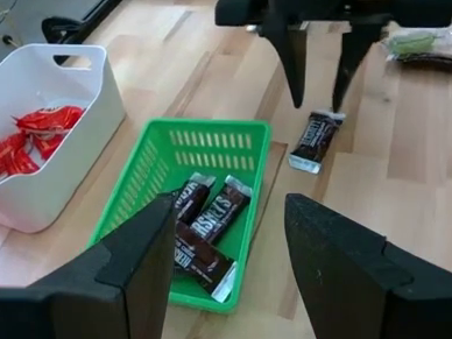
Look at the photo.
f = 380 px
Operator: which way should the white bin near (28, 83) move sideways to be horizontally centered in the image? one word please.
Robot: right
Operator: Horizontally in the photo, is the path from the green bin near (218, 147) to the white bin near (28, 83) to the right or to the left?
Robot: left
Operator: vertically in the picture, does the green bin near (218, 147) go down or up to reach the white bin near (28, 83)?
Robot: up
